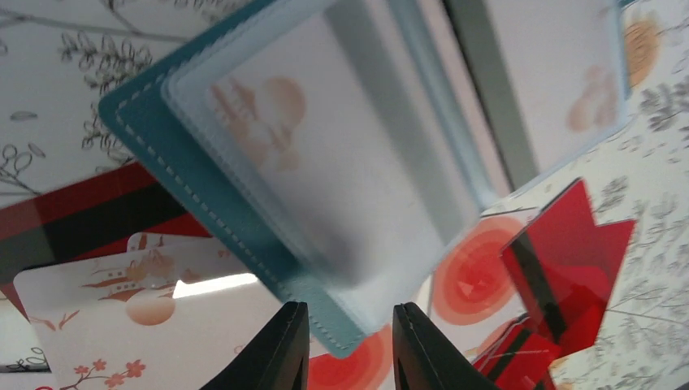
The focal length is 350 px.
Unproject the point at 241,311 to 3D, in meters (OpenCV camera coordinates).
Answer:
(-0.034, 0.038, 0.114)

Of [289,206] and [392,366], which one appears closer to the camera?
[289,206]

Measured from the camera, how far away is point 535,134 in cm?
12.2

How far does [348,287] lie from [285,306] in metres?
0.03

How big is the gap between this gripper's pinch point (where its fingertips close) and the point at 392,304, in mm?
27

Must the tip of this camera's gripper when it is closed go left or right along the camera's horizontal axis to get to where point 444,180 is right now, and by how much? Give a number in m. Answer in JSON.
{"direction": "right", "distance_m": 0.029}

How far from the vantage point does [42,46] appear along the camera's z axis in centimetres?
7.7

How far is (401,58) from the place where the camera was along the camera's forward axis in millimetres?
91

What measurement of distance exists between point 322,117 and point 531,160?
0.08 metres

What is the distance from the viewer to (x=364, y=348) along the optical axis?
14.1 centimetres

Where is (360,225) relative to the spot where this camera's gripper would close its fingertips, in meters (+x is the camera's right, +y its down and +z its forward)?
(0.002, -0.025, 0.008)

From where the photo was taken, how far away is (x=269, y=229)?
9.2 cm

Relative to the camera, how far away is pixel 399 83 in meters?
0.09

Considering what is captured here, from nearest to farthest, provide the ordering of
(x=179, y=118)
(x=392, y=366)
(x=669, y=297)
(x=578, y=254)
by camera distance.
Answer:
(x=179, y=118) < (x=392, y=366) < (x=578, y=254) < (x=669, y=297)

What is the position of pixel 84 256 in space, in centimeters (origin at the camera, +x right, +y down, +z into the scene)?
(-7.0, 1.7, 9.3)

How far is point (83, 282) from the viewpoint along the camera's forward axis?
95mm

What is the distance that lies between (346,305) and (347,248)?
0.02 metres

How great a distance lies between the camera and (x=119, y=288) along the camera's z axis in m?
0.10

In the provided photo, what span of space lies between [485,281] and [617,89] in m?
0.09

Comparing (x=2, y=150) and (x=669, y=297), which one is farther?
(x=669, y=297)

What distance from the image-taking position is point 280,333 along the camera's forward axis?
73 mm

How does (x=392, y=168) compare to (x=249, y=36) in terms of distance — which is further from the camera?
(x=392, y=168)

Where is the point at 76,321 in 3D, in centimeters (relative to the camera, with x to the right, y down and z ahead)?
(-7.6, 3.6, 9.8)

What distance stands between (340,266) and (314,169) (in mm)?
31

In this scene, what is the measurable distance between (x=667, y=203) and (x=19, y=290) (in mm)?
284

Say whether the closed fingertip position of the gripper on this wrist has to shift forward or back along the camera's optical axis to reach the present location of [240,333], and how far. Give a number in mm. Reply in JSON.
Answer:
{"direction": "forward", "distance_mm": 21}

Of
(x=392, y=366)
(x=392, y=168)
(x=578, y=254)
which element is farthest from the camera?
(x=578, y=254)
